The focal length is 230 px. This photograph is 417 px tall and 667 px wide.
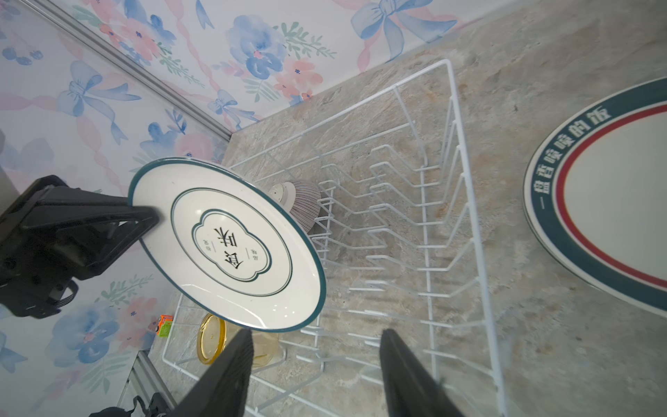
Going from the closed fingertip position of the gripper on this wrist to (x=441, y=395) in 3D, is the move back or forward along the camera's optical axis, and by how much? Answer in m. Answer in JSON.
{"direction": "back", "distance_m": 0.033}

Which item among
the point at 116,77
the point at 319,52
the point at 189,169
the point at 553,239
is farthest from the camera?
the point at 116,77

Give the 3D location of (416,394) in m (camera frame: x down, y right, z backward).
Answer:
(0.048, 0.028, -0.065)

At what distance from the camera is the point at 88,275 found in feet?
0.656

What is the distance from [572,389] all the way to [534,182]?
0.160m

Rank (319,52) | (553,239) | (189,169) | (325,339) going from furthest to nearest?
1. (319,52)
2. (325,339)
3. (553,239)
4. (189,169)

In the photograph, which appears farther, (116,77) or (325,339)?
(116,77)

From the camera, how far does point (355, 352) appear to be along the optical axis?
0.984 ft

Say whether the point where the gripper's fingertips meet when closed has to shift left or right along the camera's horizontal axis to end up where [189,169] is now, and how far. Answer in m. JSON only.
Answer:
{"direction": "left", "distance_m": 0.087}

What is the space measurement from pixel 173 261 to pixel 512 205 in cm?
35.3

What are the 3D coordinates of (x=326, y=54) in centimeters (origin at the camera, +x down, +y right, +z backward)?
(-31.4, 2.4, -50.9)

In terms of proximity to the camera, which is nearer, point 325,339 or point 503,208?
point 503,208

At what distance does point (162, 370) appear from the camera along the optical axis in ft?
1.918

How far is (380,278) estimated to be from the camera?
1.029 ft

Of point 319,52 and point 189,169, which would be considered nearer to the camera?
point 189,169

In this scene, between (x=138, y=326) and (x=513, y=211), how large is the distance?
931 mm

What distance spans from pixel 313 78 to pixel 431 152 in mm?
372

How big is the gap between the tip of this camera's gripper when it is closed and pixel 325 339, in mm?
271

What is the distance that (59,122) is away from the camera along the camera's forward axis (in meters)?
0.592

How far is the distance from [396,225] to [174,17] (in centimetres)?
63.5

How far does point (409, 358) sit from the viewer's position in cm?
7.4

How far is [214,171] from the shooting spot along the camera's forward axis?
156 mm

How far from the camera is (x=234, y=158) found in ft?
2.493

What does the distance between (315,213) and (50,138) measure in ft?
2.313

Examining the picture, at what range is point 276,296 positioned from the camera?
202mm

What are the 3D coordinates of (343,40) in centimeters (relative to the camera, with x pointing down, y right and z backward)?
(-31.9, 5.5, -47.5)

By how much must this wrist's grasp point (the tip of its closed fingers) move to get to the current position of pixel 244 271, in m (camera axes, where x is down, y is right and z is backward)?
(0.001, -0.061, -0.108)
